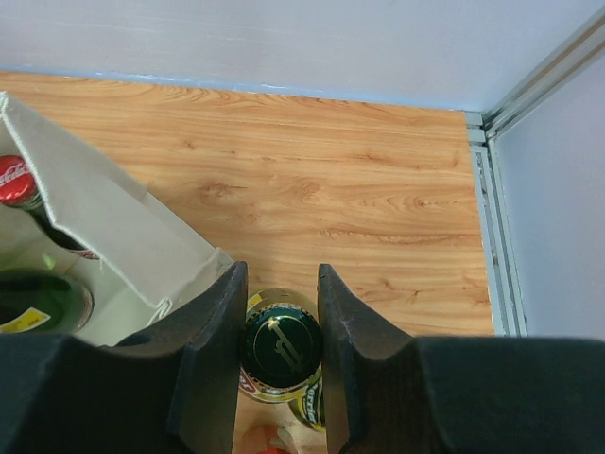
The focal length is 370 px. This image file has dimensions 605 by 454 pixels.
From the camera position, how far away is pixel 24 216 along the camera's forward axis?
0.967 ft

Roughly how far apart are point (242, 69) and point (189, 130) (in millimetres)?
107

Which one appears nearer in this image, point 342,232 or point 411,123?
point 342,232

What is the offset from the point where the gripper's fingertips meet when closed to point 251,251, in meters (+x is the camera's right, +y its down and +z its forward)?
(-0.052, 0.013, 0.302)

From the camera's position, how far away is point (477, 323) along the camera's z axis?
463 mm

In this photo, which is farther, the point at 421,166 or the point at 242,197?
the point at 421,166

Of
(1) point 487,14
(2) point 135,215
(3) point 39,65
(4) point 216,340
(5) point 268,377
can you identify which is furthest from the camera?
(3) point 39,65

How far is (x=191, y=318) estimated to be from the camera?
89mm

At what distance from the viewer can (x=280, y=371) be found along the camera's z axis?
111mm

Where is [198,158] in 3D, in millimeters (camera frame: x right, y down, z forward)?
(-130, -85, 475)

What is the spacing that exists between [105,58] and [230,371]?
502 millimetres

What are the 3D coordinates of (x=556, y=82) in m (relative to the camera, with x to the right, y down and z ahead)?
(0.328, -0.181, 0.465)

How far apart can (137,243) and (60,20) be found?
330 mm

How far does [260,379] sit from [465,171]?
19.65 inches

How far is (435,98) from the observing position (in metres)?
0.54

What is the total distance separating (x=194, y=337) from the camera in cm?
7.6

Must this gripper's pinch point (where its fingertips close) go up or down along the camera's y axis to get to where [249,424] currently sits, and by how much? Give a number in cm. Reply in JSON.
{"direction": "down", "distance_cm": 19.7}

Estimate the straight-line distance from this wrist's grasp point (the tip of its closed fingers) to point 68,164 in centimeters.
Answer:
16.6

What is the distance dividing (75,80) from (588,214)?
663mm

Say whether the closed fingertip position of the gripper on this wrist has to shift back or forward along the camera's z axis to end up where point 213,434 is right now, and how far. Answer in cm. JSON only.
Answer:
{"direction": "back", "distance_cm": 7.5}

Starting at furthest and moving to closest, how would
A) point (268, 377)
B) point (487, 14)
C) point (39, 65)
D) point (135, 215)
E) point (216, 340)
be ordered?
point (39, 65)
point (487, 14)
point (135, 215)
point (268, 377)
point (216, 340)

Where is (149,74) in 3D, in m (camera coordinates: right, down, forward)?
(-0.202, -0.202, 0.491)

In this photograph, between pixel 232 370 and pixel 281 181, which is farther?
pixel 281 181

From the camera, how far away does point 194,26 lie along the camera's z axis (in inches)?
16.29

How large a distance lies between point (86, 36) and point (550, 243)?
0.63 meters

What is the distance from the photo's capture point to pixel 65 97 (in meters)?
0.47

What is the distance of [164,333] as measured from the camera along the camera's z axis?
7.9 centimetres
